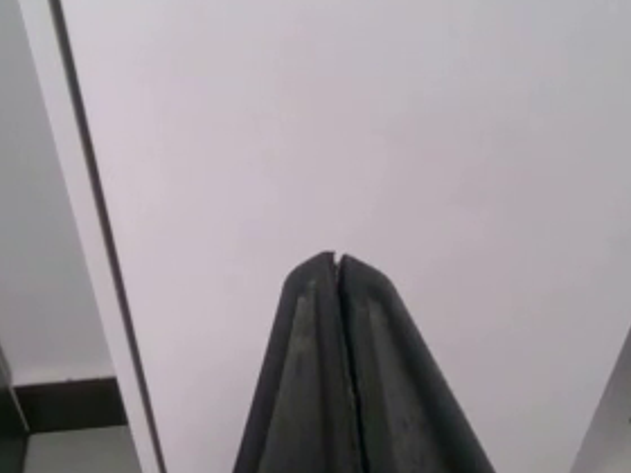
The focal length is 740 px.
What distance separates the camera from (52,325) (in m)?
0.69

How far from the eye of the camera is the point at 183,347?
0.35 m

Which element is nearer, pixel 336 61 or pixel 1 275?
pixel 336 61

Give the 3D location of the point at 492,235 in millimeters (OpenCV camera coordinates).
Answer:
(78, 0, 332)

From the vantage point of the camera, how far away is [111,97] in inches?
10.65

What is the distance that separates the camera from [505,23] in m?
0.27

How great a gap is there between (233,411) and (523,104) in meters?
0.21

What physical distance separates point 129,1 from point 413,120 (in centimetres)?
11.3

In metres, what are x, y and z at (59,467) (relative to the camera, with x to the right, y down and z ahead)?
(-0.264, 0.237, 0.722)

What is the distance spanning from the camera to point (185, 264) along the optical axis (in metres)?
0.32

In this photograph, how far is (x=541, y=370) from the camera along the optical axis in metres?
0.39

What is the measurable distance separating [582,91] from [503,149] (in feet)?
0.12

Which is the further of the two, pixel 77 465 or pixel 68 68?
pixel 77 465

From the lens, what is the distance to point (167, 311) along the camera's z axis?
335 mm

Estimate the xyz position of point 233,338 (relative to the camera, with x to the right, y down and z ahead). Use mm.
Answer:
(-40, 50, 350)

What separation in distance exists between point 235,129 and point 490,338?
0.17 meters

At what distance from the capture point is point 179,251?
315 millimetres

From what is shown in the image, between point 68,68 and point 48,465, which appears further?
point 48,465

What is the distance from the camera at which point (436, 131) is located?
296mm

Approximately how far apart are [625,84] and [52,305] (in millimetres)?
541

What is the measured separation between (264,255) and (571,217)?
5.34 inches
